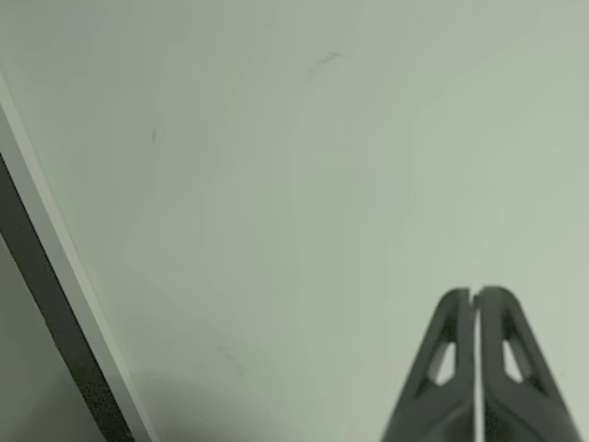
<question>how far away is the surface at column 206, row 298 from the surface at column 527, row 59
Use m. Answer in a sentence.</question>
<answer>The surface at column 206, row 298 lies at a distance from the surface at column 527, row 59 of about 0.447 m.</answer>
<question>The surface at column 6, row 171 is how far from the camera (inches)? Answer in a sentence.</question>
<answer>The range from the camera to the surface at column 6, row 171 is 27.2 in.</answer>
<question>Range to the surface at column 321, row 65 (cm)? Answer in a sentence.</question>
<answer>The camera sees the surface at column 321, row 65 at a depth of 55.0 cm.</answer>
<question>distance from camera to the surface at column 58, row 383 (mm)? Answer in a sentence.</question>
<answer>The surface at column 58, row 383 sits 815 mm from the camera.</answer>
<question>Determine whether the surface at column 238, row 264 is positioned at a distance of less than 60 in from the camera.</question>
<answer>yes</answer>
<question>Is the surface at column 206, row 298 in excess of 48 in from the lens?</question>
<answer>no</answer>
